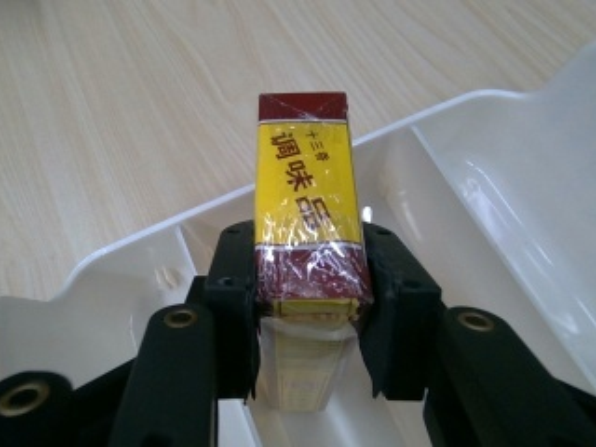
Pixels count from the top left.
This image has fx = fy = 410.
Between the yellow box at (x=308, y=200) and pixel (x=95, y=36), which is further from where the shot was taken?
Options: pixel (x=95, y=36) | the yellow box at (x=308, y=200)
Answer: pixel (x=95, y=36)
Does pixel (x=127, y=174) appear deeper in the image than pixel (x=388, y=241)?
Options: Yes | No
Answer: Yes
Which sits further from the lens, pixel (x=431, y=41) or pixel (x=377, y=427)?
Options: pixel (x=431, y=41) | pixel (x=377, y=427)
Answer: pixel (x=431, y=41)
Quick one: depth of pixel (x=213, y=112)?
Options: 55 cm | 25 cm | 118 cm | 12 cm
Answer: 25 cm
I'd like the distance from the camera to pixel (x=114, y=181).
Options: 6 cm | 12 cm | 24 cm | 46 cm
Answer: 24 cm
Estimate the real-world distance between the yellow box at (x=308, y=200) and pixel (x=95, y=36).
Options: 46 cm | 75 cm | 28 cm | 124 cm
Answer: 28 cm
